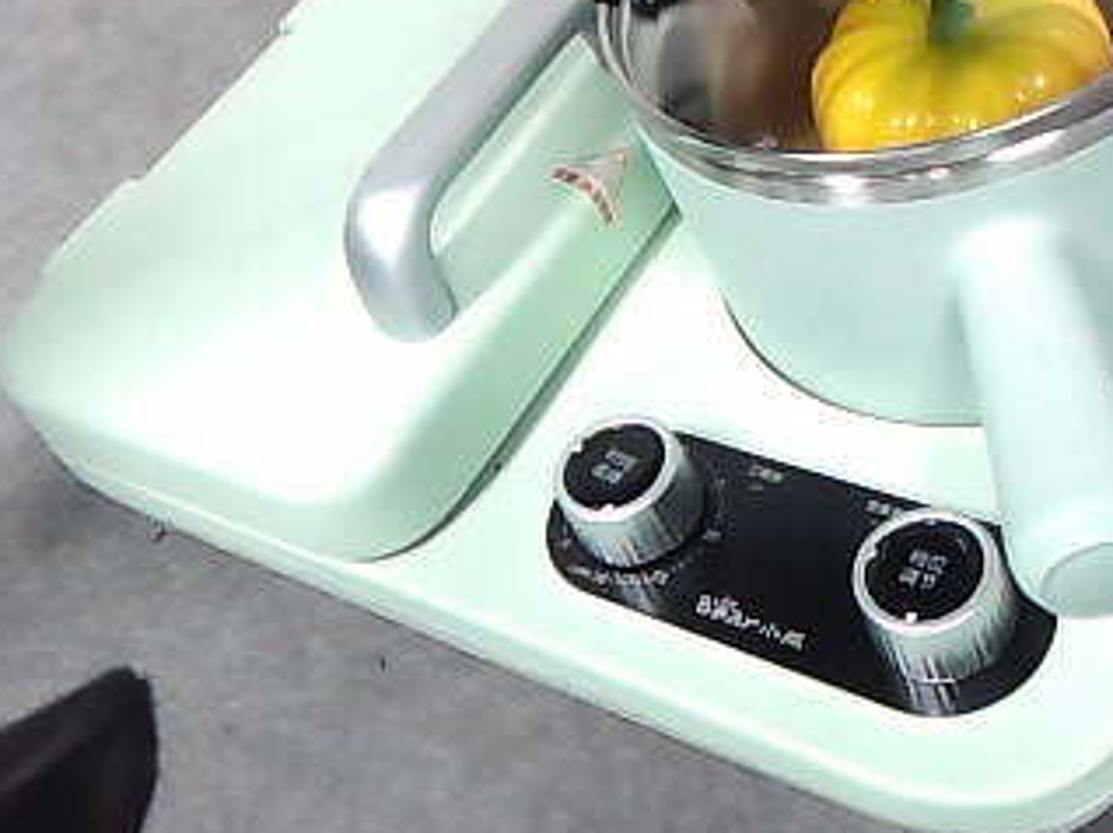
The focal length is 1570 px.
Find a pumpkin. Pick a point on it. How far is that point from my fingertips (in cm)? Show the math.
Where the fingertips would meet: at (747, 717), depth ≈ 12.3 cm
Pumpkin: at (943, 54), depth ≈ 39.8 cm
Forward = object depth − fingertip depth = 39.8 − 12.3 = 27.5 cm
Right of the fingertips ≈ 5.1 cm
Down from the fingertips ≈ -10.1 cm
Distance = √(forward² + right² + down²) = √(27.5² + 5.1² + (-10.1)²) = 29.7 cm
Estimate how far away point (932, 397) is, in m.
0.377
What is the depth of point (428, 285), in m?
0.402
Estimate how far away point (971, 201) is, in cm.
32.7
